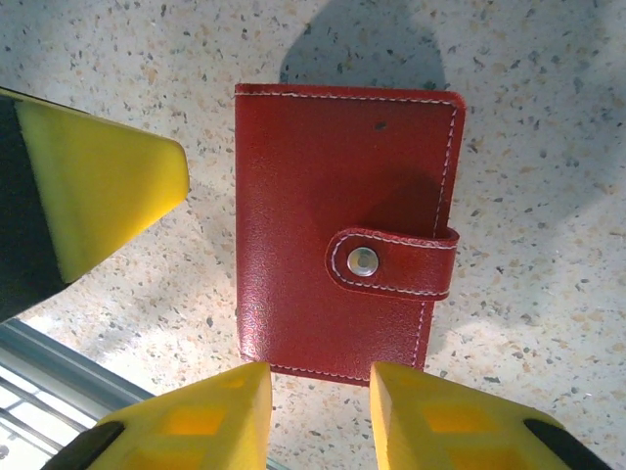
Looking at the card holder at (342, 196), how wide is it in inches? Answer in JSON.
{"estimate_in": 2.9}
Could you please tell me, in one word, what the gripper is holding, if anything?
Nothing
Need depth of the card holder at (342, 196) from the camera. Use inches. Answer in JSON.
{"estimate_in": 4.8}
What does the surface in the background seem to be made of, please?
Speckled stone or terrazzo
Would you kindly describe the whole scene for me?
A red, leather-like case with pale stitching and a snap-fastened strap lies on a pale speckled surface. Two yellow gripper fingers reach in from the bottom edge, and another yellow and black piece enters from the left. A grey metal frame with bars is partly visible in the lower left corner.
